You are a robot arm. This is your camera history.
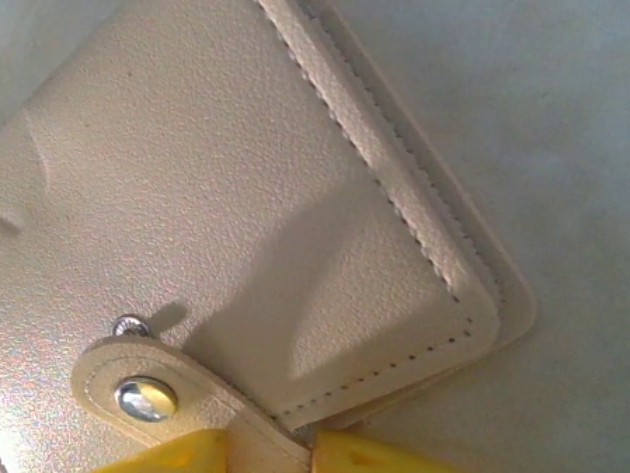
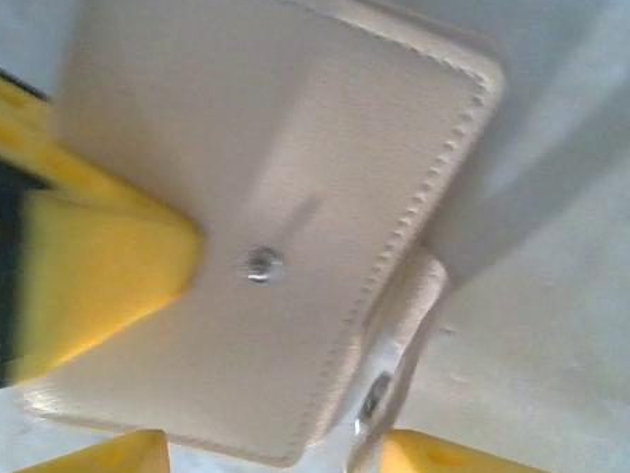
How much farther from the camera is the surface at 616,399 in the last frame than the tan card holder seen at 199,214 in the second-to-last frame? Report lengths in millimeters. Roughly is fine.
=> 23 mm.
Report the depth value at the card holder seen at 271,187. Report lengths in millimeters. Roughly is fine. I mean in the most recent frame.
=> About 103 mm.
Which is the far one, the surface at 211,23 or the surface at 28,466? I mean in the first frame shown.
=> The surface at 28,466.
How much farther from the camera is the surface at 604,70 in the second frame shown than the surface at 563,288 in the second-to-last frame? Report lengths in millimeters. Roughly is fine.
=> 20 mm.
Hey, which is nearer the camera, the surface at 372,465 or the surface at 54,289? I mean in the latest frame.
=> The surface at 54,289.
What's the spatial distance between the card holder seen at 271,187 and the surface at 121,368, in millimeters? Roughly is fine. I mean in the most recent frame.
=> About 53 mm.
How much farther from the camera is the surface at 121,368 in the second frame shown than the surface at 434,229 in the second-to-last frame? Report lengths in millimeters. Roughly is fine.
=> 45 mm.
